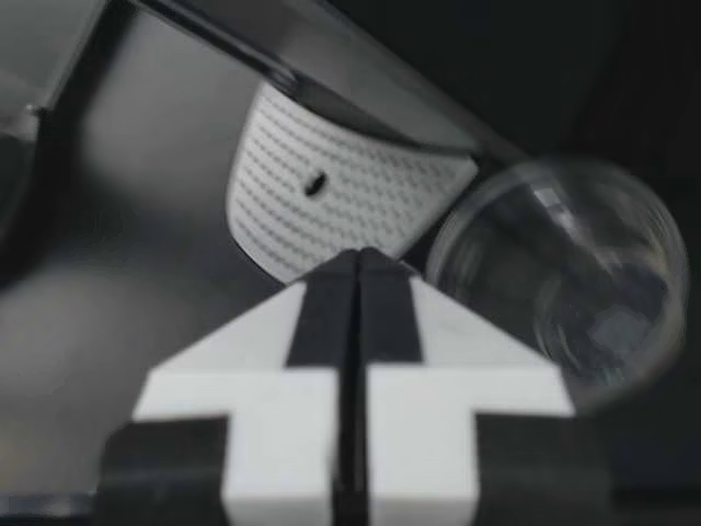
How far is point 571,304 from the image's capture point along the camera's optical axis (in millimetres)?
297

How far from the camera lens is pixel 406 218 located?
34.3 cm

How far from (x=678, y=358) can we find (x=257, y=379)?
23.7cm

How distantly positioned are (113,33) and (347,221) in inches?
17.62

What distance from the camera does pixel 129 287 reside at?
52.2cm

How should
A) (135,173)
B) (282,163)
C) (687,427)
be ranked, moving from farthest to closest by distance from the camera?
(135,173) → (282,163) → (687,427)

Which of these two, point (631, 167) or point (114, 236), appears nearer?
point (631, 167)

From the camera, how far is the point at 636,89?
0.31m

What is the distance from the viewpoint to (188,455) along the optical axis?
61 millimetres

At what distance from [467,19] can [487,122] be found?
4.6 cm

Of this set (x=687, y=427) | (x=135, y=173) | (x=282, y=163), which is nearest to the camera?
(x=687, y=427)

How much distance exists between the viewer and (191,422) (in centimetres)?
6.5

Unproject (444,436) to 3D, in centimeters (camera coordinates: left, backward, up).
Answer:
(-0.9, -6.3, -1.5)

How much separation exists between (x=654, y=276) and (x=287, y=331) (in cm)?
23.6

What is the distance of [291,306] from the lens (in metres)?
0.09

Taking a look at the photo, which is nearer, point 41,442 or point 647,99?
point 647,99

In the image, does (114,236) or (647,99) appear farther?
(114,236)

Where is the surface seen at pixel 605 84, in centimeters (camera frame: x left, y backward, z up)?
(-11.8, -31.9, 8.6)

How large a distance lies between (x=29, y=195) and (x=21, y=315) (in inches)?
4.96

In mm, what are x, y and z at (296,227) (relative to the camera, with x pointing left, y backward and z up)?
(29, -392, 26)

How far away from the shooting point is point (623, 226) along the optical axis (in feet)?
0.93

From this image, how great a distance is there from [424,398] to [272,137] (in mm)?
375

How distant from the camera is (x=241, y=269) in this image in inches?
17.50
